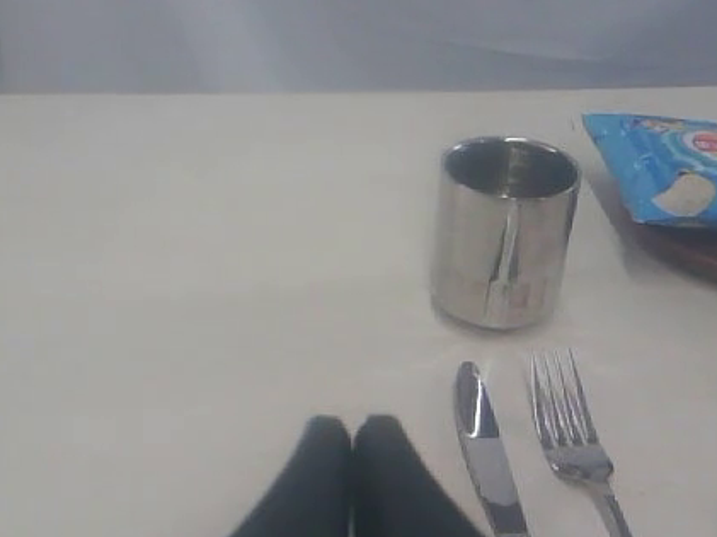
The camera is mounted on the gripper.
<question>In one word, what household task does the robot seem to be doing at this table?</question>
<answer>Tidying</answer>
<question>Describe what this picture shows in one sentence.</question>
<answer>A dark gripper reaches over a white table holding a shiny metal cup, a knife, a fork and a blue snack bag resting on a dark reddish dish at the right edge.</answer>
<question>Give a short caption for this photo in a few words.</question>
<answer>Metal cup and cutlery on white table</answer>
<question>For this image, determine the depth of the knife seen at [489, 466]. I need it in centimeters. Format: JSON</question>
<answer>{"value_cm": 35.1}</answer>
